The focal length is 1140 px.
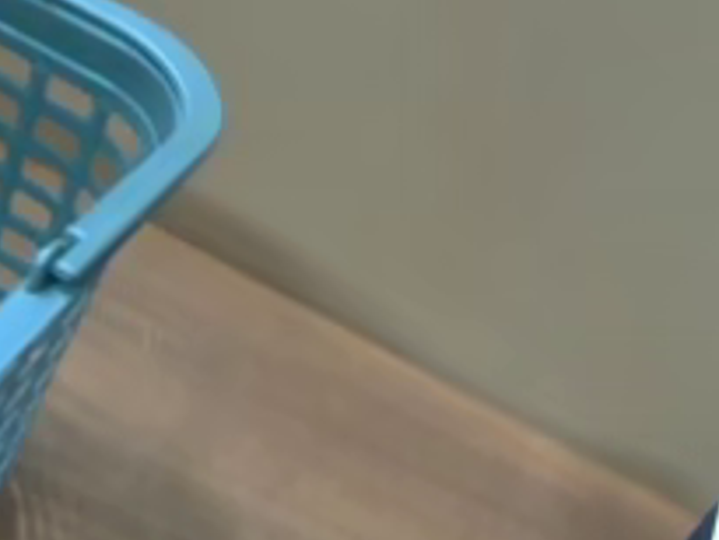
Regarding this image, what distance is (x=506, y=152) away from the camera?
0.729 metres

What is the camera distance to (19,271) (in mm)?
580

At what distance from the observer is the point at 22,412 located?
490 millimetres

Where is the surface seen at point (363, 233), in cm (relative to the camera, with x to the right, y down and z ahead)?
(0.2, -2.7, 79.7)

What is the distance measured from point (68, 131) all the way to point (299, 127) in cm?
25.3

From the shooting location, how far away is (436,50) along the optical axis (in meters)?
0.705

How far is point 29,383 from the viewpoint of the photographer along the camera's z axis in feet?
1.527

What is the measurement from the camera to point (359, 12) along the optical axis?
706 millimetres

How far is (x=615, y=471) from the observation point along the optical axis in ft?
2.754

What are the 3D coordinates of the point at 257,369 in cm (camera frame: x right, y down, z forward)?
(-6.9, 6.6, 78.2)

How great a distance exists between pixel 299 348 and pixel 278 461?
10.6 cm

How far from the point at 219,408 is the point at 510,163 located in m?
0.245

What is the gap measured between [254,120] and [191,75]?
278 millimetres

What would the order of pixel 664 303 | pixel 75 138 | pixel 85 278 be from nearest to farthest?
pixel 85 278 → pixel 75 138 → pixel 664 303

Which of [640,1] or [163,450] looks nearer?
[640,1]

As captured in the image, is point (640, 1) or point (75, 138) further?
point (640, 1)

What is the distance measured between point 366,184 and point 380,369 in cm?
14.1

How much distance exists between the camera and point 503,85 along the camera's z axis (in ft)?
2.309

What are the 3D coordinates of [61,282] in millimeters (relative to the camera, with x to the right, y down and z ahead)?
(-99, 4, 382)

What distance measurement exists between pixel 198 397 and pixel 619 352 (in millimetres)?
285

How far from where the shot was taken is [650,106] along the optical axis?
0.681m

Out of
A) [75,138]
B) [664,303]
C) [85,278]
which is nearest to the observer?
[85,278]
